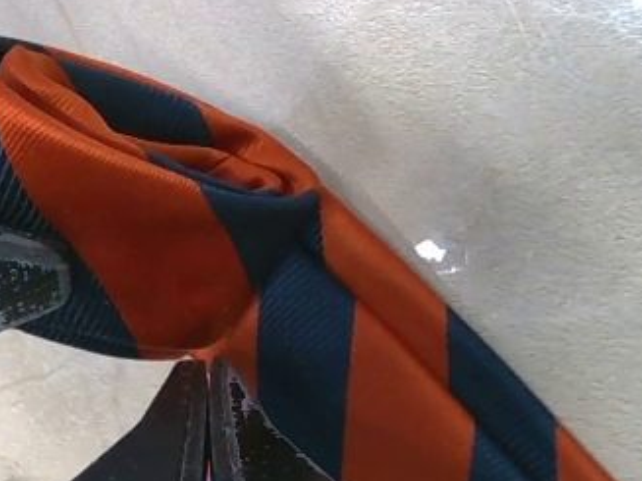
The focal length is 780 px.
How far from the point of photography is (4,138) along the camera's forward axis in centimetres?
10.1

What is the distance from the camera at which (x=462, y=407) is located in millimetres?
143

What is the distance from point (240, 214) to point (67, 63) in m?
0.036

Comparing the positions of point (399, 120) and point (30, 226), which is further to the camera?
point (399, 120)

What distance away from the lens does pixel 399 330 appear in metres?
0.145

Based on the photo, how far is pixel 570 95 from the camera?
0.454 feet

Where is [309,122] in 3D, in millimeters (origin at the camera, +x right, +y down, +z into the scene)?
(-3, -24, 160)

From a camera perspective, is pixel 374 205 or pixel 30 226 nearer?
pixel 30 226

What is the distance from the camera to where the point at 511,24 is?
142 millimetres

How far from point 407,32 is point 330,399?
0.231 feet

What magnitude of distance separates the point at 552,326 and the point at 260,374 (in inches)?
2.08

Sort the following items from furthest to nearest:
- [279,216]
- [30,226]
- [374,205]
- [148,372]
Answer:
1. [148,372]
2. [374,205]
3. [279,216]
4. [30,226]

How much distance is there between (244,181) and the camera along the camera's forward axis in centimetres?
13.6

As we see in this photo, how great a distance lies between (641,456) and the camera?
136mm

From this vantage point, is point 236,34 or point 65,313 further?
point 236,34

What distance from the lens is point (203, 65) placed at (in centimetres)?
17.1

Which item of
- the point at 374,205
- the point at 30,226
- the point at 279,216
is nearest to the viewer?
the point at 30,226

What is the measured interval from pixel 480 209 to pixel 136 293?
6.4 centimetres

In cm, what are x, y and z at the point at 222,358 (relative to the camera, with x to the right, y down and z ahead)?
(-1.8, 2.2, 14.1)

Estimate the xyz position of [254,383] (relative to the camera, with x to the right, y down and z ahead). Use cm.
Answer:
(-1.3, 2.7, 14.5)

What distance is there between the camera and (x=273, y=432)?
0.340ft

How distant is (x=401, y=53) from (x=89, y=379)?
11.1 centimetres

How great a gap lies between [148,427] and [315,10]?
0.093m
